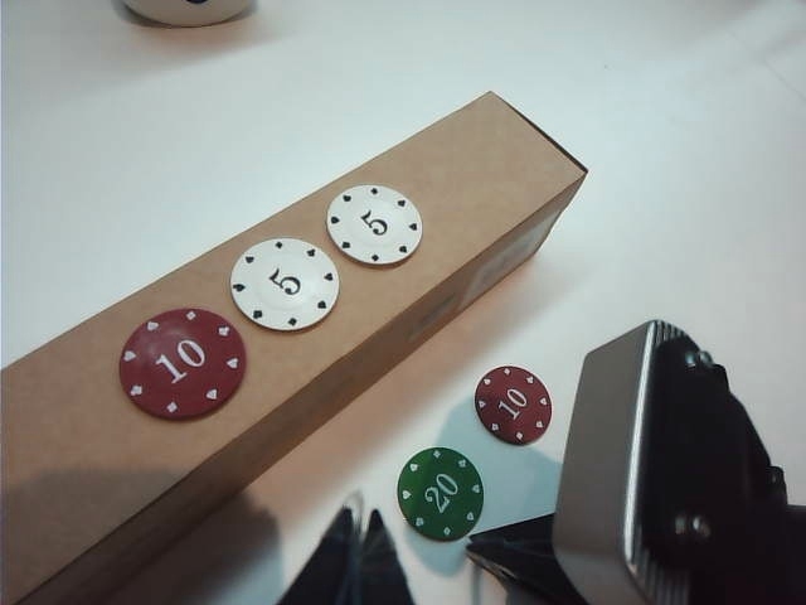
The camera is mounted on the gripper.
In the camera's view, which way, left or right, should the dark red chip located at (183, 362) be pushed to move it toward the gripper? right
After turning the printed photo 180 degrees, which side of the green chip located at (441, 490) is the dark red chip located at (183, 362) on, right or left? right
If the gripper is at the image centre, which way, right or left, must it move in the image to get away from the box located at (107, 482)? right
